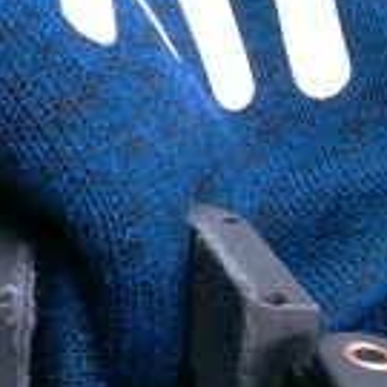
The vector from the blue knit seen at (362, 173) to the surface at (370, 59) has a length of 2.8 cm.
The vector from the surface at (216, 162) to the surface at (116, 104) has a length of 2.7 cm.
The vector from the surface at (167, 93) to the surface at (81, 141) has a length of 1.9 cm.
